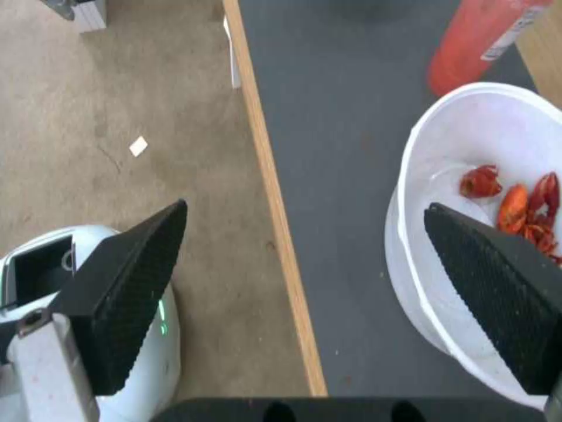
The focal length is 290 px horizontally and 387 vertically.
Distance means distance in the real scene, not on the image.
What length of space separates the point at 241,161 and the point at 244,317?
470 mm

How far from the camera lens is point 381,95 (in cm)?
39.9

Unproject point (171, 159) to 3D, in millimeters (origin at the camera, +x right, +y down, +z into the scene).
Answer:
(-458, -159, 1172)

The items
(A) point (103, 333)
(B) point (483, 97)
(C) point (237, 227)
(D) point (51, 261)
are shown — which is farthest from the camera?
(C) point (237, 227)

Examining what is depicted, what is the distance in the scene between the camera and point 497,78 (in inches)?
16.48

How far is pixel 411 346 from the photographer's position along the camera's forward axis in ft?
1.07

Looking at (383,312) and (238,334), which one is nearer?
(383,312)

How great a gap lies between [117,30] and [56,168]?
54.4 cm

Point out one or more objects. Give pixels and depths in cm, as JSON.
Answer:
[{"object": "large white bowl", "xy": [462, 140], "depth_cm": 34.9}]

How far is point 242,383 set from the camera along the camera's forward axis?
1.00 meters

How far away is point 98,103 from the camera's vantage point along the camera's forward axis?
1.21m

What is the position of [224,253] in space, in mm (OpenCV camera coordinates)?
(-222, 124, 1097)

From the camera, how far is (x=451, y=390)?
0.32m

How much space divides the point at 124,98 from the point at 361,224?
1.22 meters

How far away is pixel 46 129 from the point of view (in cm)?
116.7

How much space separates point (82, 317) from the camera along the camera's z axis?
0.07 metres

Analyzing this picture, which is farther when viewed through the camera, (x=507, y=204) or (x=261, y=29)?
(x=261, y=29)

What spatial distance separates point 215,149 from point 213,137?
0.138 feet
